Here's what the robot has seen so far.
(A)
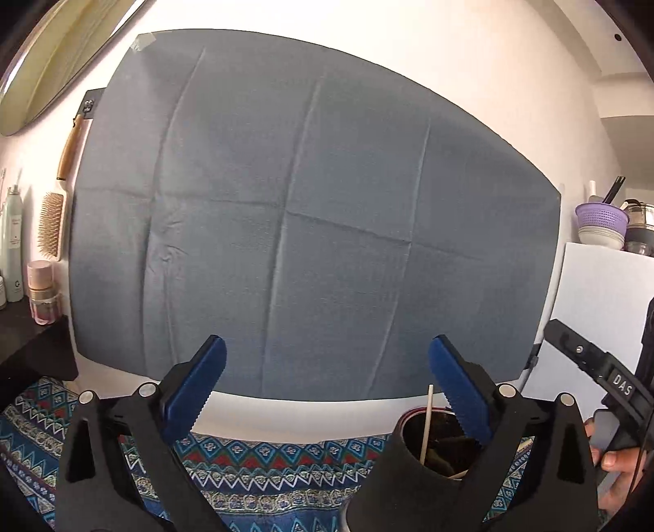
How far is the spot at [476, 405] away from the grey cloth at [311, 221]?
approximately 315 millimetres
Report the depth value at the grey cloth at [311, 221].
approximately 350 millimetres
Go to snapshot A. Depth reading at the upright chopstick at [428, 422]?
approximately 188 millimetres
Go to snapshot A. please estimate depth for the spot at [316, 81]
approximately 316 millimetres
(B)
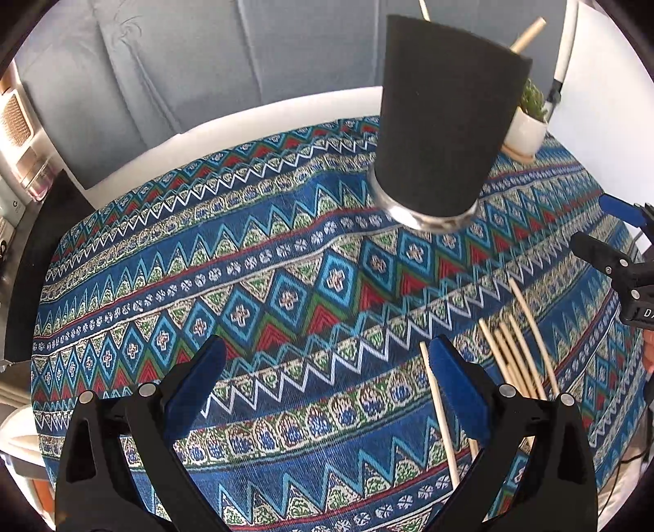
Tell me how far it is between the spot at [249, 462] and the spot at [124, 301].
approximately 181 millimetres
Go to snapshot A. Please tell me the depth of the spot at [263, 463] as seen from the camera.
approximately 247 millimetres
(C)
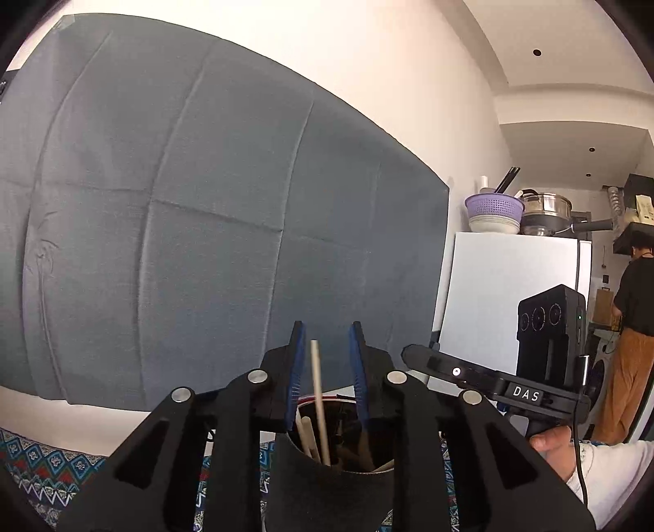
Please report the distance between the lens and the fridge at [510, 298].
approximately 638 millimetres
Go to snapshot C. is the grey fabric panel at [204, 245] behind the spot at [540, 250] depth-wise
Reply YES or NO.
NO
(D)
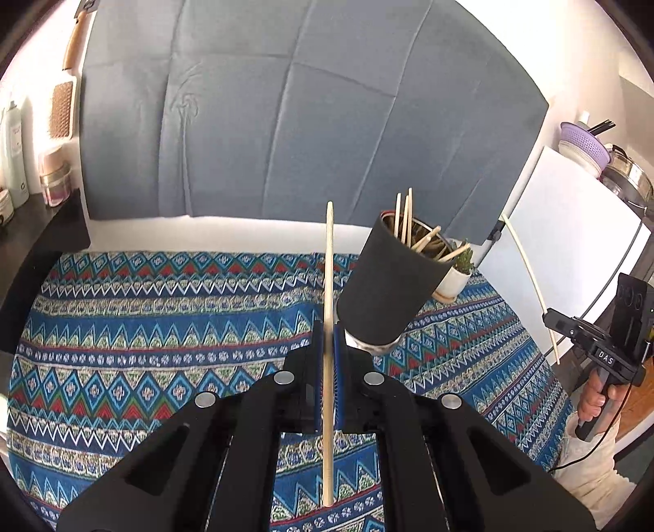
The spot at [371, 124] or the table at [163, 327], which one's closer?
the table at [163, 327]
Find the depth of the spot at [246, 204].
approximately 459 millimetres
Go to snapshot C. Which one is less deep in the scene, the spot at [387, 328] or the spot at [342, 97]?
the spot at [342, 97]
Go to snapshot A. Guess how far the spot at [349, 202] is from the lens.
approximately 359 millimetres
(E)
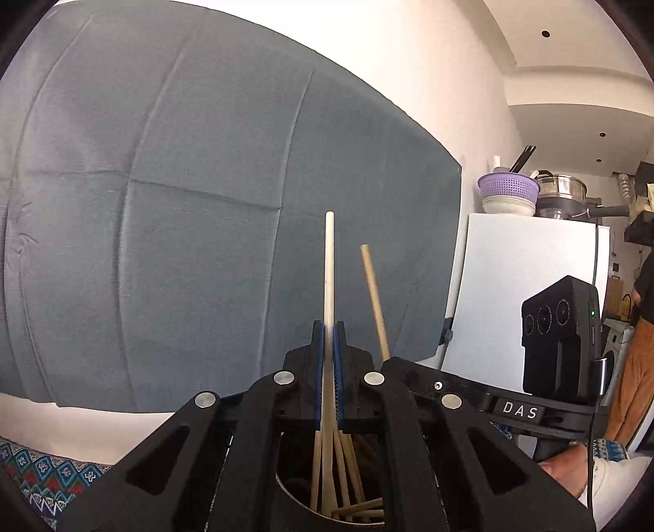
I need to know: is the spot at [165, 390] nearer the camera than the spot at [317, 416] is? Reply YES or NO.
NO
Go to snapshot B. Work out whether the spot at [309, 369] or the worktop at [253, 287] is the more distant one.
the worktop at [253, 287]
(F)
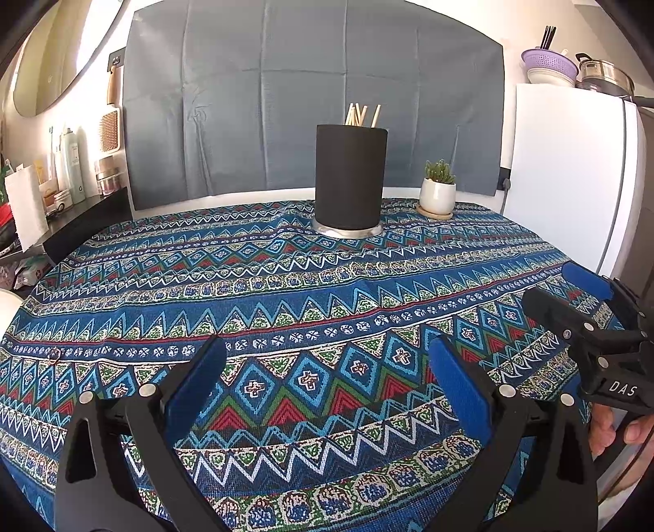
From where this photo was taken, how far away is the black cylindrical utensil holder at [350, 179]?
approximately 335 millimetres
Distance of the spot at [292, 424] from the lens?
approximately 129 millimetres
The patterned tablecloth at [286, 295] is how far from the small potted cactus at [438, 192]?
approximately 385 millimetres
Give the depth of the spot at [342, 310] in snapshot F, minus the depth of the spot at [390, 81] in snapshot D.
-136 millimetres
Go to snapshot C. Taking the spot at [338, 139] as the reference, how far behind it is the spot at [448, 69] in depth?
approximately 354 millimetres
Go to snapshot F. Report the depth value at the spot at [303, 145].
approximately 568 millimetres
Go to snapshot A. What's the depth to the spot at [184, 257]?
approximately 316 millimetres
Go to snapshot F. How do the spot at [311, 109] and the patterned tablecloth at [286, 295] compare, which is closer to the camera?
the patterned tablecloth at [286, 295]
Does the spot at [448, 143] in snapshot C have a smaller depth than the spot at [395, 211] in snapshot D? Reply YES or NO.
NO
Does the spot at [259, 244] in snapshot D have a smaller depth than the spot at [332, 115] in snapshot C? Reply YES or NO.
NO
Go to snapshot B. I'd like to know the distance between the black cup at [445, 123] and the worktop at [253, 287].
approximately 178 millimetres
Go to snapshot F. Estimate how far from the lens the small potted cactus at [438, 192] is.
approximately 456 millimetres
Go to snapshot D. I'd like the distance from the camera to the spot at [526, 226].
approximately 691 millimetres
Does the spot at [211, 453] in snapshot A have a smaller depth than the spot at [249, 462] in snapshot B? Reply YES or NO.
NO
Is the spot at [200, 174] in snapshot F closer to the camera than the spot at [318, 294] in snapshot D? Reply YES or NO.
NO
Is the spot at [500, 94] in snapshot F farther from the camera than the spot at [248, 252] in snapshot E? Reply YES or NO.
YES
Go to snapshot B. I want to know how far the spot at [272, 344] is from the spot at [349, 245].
approximately 90 millimetres
